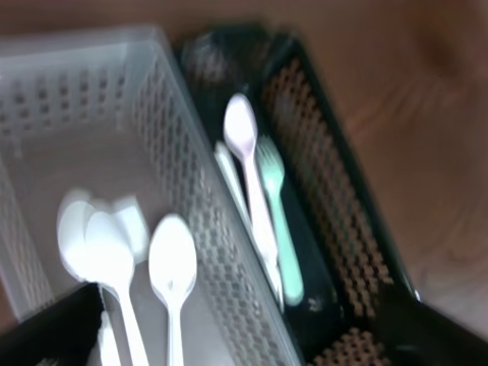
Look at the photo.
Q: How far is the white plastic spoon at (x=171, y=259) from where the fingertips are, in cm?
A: Roughly 17.6 cm.
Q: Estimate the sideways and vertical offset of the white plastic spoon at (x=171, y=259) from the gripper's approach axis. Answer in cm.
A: Left 5.1 cm and down 9.7 cm.
